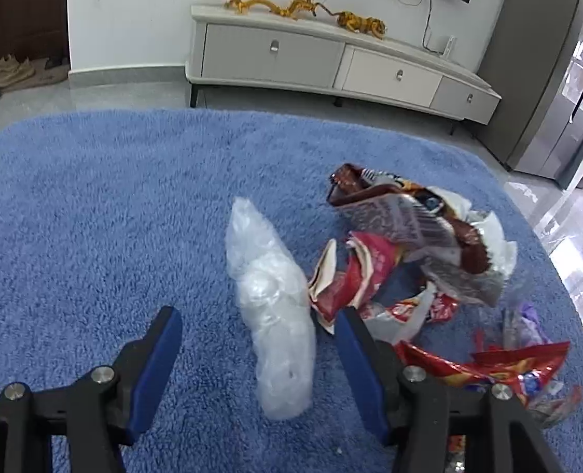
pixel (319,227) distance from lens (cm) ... 21
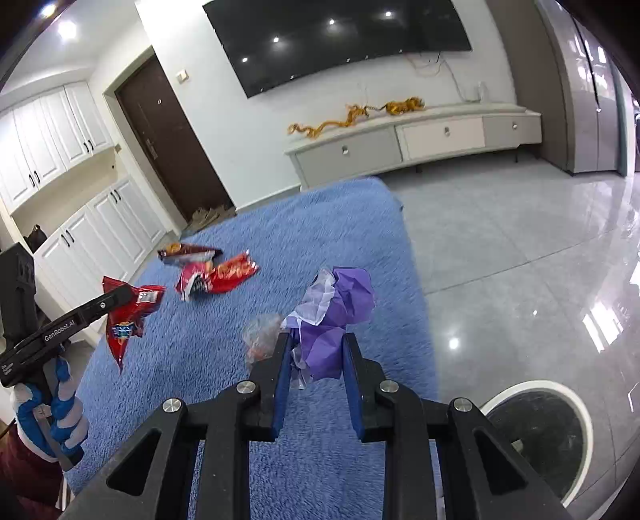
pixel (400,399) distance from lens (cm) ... 7
